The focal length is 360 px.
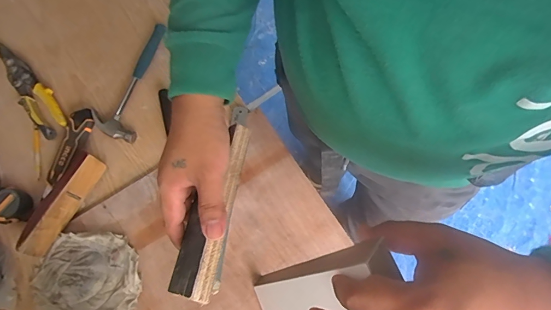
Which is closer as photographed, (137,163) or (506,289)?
(506,289)

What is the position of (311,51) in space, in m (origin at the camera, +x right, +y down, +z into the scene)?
(0.029, -0.083, 0.294)

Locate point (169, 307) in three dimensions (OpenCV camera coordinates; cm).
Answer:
(-17.9, 25.6, 59.2)

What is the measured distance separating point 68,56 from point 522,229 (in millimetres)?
1401

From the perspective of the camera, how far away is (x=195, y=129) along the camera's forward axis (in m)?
0.315

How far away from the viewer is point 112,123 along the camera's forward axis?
0.678 metres

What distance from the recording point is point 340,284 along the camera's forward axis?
10.20 inches

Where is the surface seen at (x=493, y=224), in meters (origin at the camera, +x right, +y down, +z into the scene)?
(0.724, 0.233, 1.215)

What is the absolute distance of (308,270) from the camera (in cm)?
36.1

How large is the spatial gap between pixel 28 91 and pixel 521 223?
57.12 inches

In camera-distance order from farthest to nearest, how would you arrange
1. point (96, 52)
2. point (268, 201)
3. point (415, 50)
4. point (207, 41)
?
point (96, 52)
point (268, 201)
point (207, 41)
point (415, 50)

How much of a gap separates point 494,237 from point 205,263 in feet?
3.915

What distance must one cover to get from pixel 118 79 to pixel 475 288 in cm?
70.5

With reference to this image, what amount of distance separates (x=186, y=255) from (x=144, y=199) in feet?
1.115

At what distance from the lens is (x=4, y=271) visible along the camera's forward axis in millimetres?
578

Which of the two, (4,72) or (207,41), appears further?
(4,72)

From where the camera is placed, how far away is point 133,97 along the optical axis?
2.296 feet

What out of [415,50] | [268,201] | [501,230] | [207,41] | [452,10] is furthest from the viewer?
[501,230]

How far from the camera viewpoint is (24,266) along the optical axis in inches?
24.28

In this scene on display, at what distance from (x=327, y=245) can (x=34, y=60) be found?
693 millimetres

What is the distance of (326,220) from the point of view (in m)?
0.634

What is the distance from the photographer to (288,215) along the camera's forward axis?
63.7cm

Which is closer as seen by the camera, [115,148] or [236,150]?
[236,150]
